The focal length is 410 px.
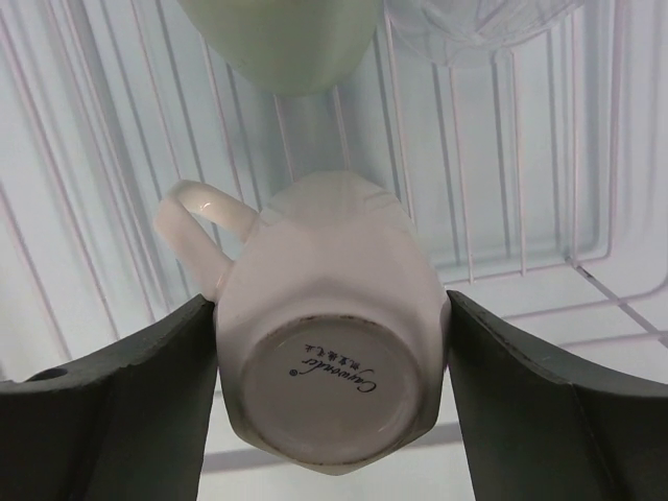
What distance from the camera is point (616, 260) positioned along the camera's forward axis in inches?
9.45

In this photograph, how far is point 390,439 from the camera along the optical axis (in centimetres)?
10.7

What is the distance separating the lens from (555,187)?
0.230 metres

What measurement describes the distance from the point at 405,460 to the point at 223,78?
0.901 ft

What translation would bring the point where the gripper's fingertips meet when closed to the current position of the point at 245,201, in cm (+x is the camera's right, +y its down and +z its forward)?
(-5.3, -4.7, 9.0)

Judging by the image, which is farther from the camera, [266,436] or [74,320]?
[74,320]

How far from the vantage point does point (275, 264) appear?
11.0cm

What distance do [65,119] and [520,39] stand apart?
238 mm

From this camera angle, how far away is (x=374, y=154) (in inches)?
9.00

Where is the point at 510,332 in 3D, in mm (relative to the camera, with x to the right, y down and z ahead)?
(44, 20, 103)

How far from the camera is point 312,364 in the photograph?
0.101 meters

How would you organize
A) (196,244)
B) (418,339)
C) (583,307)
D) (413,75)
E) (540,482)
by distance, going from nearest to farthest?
(540,482) → (418,339) → (196,244) → (413,75) → (583,307)

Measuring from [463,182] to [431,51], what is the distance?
0.234 feet

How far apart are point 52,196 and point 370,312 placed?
0.237m

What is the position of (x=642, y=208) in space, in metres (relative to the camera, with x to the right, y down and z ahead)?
(0.173, -0.025, 0.230)

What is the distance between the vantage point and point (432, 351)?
10.3cm

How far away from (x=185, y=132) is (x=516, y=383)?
212 millimetres

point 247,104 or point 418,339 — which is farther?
point 247,104

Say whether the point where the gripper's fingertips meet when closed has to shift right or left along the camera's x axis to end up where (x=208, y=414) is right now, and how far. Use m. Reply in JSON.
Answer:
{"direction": "left", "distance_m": 0.040}

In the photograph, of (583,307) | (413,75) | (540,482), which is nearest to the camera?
(540,482)

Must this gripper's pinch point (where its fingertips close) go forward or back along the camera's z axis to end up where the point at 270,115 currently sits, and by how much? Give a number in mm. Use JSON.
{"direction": "forward", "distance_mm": 75}

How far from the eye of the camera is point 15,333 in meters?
0.271

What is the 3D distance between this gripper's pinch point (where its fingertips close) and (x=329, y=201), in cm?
3.7

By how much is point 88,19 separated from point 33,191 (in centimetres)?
10.5

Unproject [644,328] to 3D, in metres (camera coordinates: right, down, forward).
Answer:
(0.191, 0.047, 0.251)

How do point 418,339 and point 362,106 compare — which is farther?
point 362,106

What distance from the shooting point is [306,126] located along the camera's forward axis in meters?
0.226
